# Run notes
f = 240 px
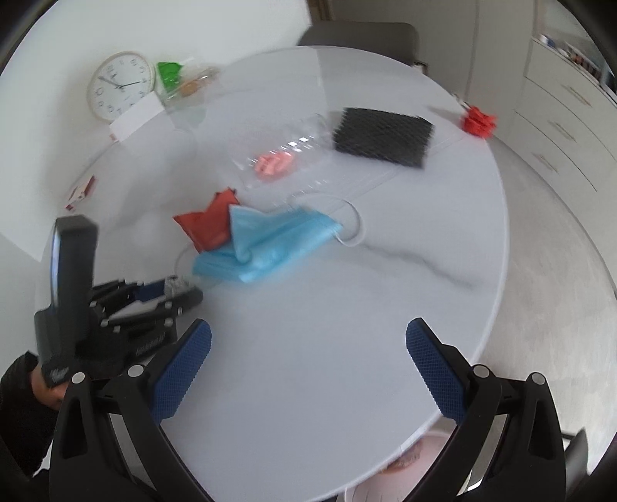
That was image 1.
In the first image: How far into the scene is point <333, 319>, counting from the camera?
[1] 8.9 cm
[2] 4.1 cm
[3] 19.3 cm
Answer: 3
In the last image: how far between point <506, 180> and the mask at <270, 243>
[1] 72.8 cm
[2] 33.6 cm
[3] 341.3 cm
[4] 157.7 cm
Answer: 4
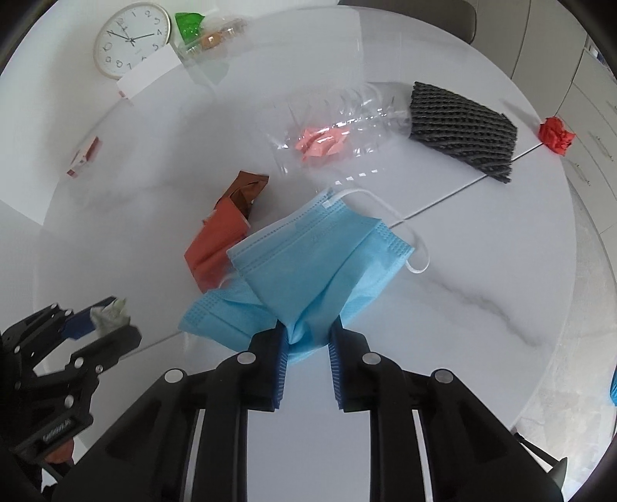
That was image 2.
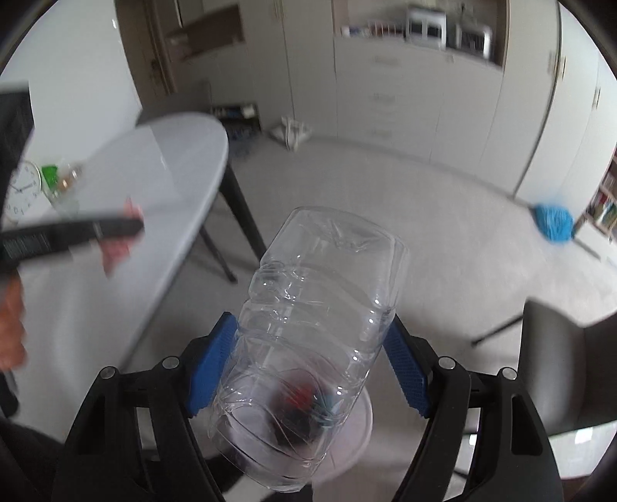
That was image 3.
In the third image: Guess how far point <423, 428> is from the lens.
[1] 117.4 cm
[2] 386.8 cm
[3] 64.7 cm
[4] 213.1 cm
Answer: 3
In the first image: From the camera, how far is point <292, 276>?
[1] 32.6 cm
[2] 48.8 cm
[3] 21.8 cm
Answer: 3
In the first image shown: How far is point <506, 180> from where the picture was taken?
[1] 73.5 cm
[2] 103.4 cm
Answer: 2
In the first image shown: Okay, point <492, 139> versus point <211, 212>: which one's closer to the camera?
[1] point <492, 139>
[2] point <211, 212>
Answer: 2
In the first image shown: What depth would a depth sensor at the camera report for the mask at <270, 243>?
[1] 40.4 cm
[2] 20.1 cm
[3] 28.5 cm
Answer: 2
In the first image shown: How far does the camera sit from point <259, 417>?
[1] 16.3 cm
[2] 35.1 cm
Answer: 1
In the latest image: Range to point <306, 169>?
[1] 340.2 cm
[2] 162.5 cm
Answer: 2
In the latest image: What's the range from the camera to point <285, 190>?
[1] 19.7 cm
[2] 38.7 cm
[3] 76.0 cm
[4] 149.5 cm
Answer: 4
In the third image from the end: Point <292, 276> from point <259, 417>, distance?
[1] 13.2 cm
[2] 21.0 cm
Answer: 1
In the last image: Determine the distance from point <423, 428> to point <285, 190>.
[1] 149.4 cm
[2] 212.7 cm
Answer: 1
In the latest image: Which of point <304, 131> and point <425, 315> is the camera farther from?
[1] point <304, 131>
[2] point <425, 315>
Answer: 1
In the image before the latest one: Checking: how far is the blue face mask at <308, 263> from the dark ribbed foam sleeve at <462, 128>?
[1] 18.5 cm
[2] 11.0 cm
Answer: 1
